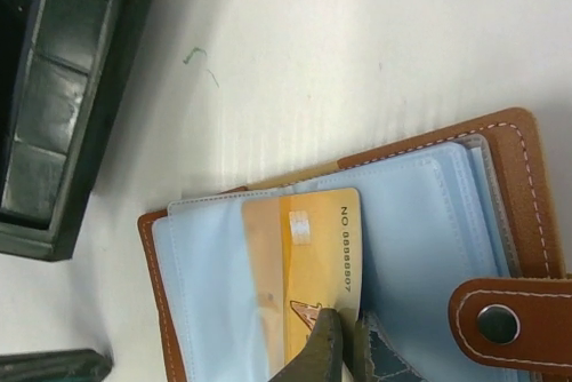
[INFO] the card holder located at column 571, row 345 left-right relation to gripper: Right
